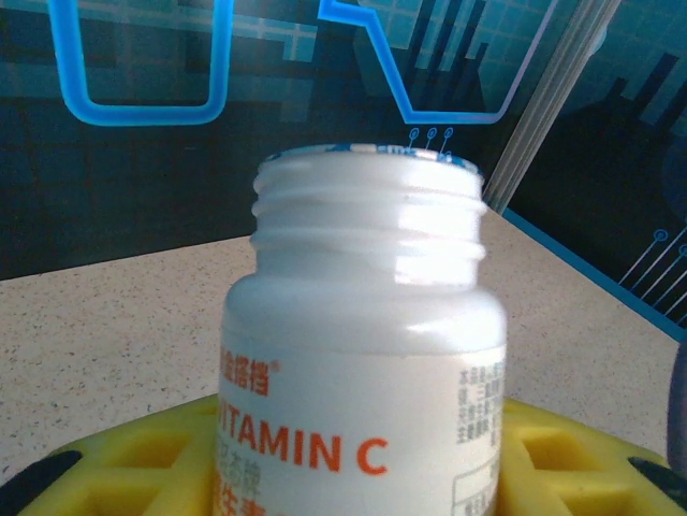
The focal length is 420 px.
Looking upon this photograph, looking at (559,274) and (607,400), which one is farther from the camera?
(559,274)

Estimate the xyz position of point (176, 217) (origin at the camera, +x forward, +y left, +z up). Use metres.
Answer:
(0.438, 0.175, 0.042)

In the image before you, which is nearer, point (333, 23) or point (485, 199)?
point (333, 23)

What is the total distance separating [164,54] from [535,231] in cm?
65.1

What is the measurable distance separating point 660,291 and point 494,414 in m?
0.721

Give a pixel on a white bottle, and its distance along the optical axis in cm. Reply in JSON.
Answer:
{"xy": [365, 355], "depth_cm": 5.2}

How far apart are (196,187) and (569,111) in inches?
23.32

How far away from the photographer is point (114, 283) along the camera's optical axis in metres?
0.401

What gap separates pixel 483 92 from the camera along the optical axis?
2.003ft

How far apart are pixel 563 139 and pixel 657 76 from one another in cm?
14.5

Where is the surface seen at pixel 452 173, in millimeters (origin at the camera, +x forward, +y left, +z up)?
(60, -16, 12)

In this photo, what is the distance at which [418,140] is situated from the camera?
59.2cm

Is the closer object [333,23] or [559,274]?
[333,23]

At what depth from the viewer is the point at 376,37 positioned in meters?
0.449

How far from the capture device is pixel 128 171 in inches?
15.00

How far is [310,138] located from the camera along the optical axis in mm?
479

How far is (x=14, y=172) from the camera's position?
1.078 feet

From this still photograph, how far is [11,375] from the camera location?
12.10 inches
